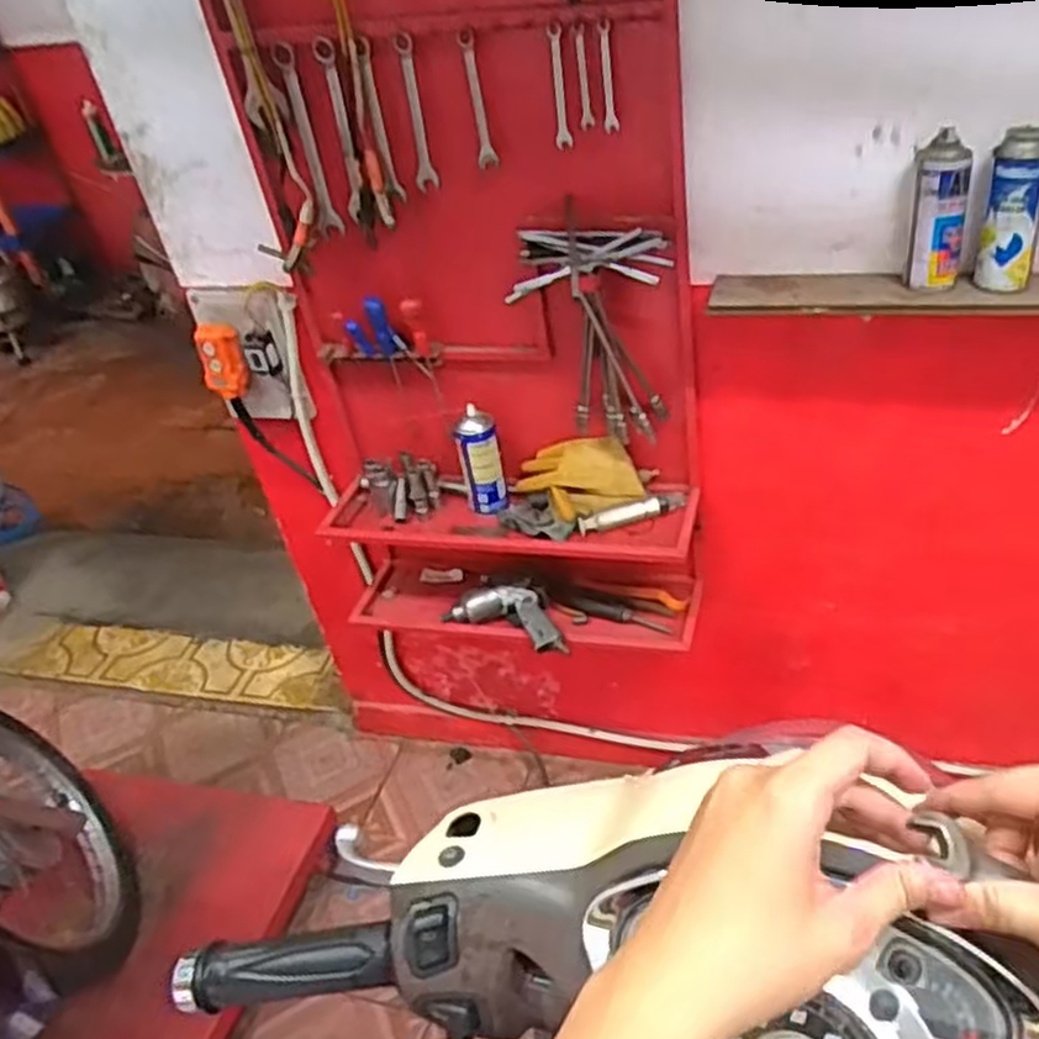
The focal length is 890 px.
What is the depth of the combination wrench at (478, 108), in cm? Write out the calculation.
Opposite edges: (467, 29), (489, 168)
True size across the view ≈ 17.1 cm
Size in pixels = √((489 − 467)² + (168 − 29)²) = 141 px
Distance from the camera = focal length × true size ÷ size in pixels = 890 × 17.1 ÷ 141 = 107.9 cm
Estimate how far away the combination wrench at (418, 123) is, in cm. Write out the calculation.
Opposite edges: (399, 32), (429, 189)
True size across the view ≈ 19.8 cm
Size in pixels = √((429 − 399)² + (189 − 32)²) = 160 px
Distance from the camera = focal length × true size ÷ size in pixels = 890 × 19.8 ÷ 160 = 110.1 cm
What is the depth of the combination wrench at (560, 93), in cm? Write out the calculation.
Opposite edges: (554, 21), (565, 150)
True size across the view ≈ 15.3 cm
Size in pixels = √((565 − 554)² + (150 − 21)²) = 129 px
Distance from the camera = focal length × true size ÷ size in pixels = 890 × 15.3 ÷ 129 = 105.6 cm
